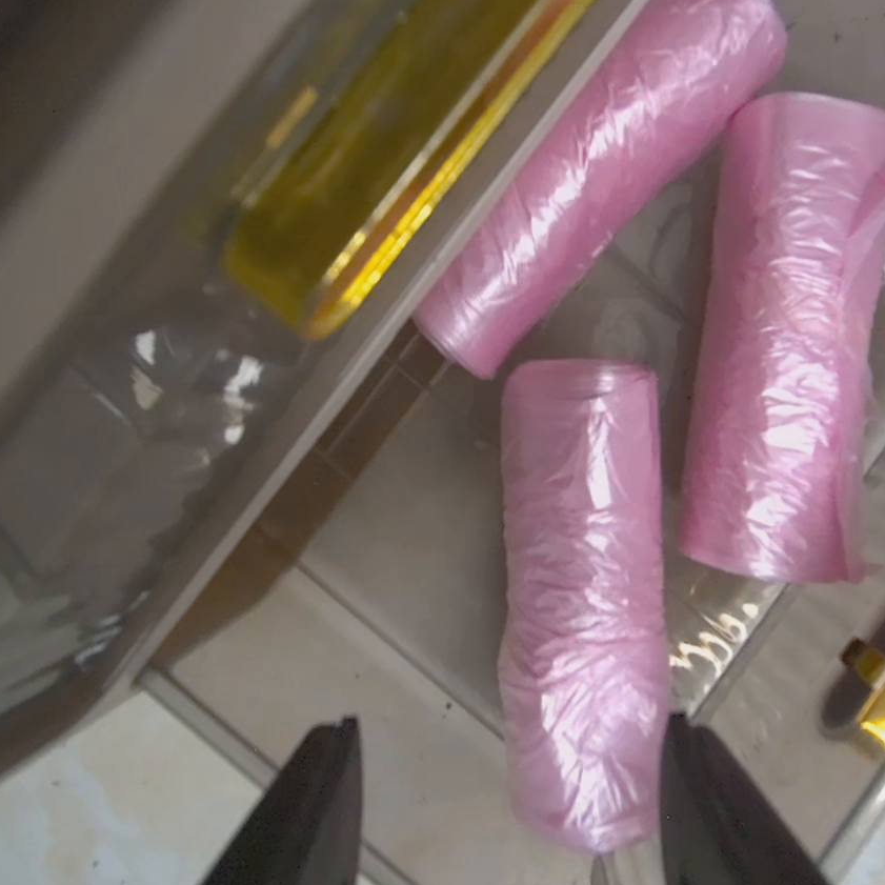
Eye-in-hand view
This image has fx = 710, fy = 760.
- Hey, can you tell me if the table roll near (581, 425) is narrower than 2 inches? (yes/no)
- yes
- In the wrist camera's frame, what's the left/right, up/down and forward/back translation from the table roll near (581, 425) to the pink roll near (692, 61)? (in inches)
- right by 0.9 inches, then up by 2.8 inches, then forward by 0.2 inches
